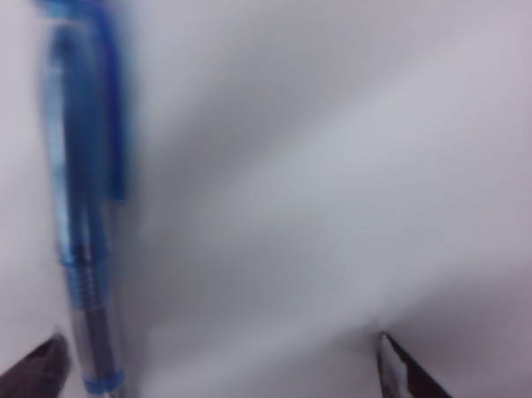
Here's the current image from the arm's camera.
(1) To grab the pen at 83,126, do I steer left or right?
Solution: Left.
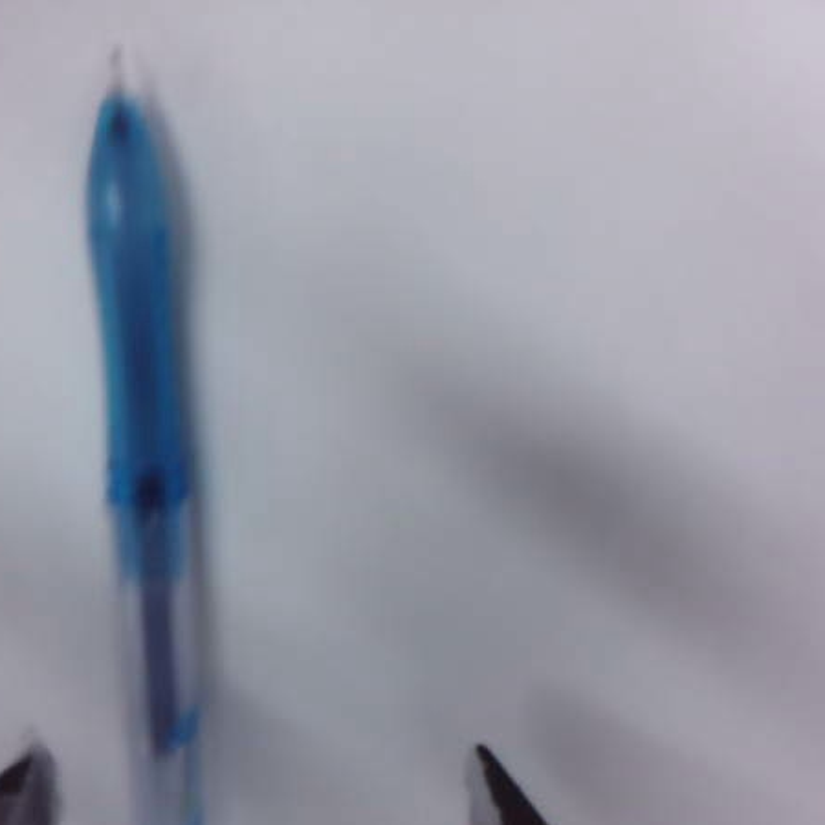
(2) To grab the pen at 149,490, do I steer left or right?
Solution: Left.
